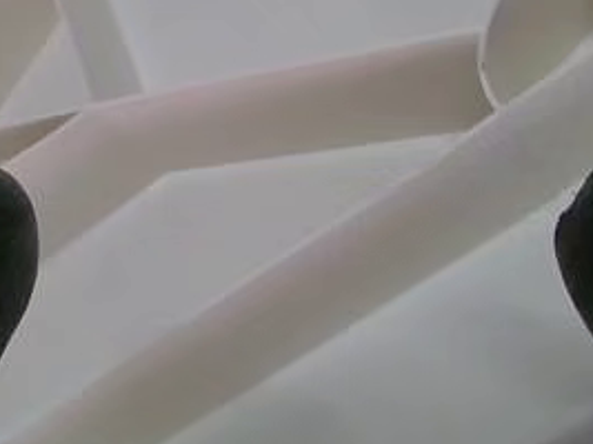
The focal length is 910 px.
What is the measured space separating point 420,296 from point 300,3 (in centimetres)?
9.9

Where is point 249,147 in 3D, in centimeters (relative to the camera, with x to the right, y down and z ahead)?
(-1.2, -1.9, 22.4)

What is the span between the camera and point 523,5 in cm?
18.1

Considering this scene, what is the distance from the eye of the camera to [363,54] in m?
0.194

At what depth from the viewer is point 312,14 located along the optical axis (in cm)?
23.7

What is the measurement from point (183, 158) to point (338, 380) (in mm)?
80

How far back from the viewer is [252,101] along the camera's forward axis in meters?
0.213

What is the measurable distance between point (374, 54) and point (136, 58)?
0.101 meters

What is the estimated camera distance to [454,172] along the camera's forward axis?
0.574 feet

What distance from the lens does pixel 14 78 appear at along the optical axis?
28.5cm

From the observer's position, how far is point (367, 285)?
18.5 centimetres

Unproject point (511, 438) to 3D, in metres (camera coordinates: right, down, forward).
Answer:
(0.036, 0.036, 0.156)

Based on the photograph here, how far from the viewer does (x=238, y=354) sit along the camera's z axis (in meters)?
0.192

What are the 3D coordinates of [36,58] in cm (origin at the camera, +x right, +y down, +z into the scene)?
(-8.6, -5.4, 28.6)

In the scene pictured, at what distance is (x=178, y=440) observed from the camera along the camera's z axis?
197mm

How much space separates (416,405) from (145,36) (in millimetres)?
151
